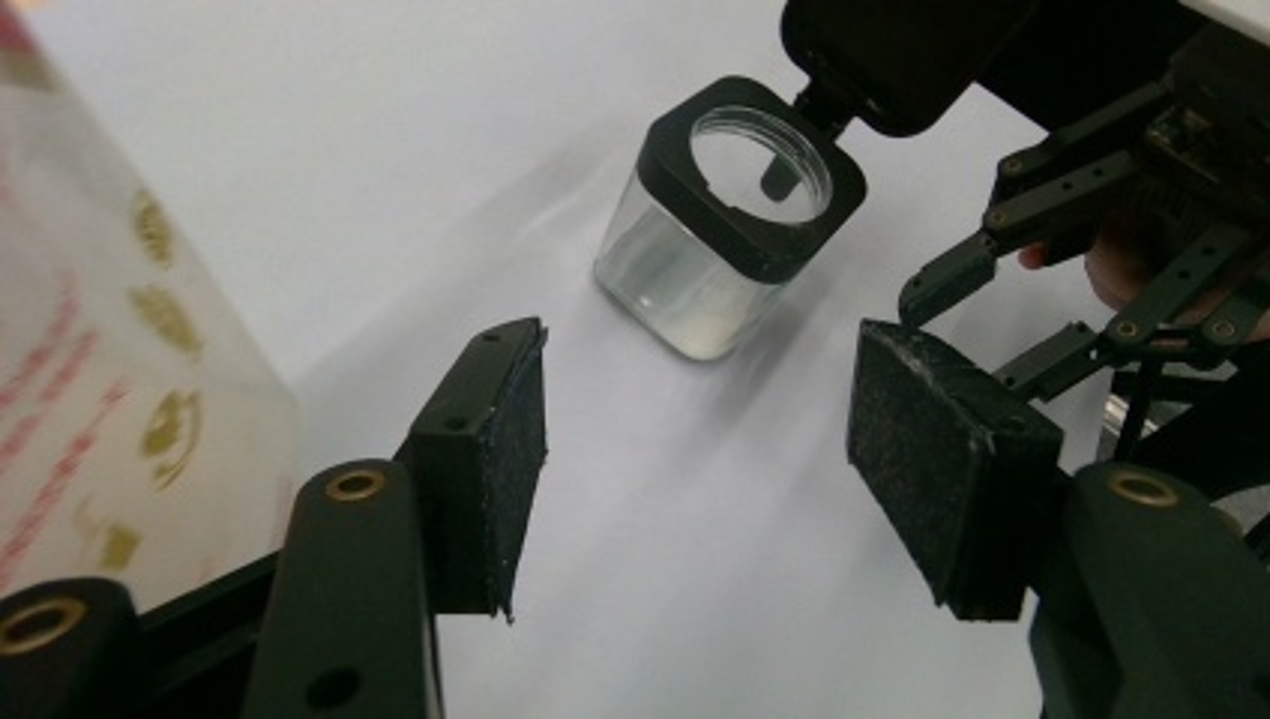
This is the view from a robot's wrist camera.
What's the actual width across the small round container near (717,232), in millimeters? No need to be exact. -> 67 mm.
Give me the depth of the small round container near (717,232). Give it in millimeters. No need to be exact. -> 221 mm.
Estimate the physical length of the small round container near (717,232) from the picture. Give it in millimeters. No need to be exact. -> 102 mm.
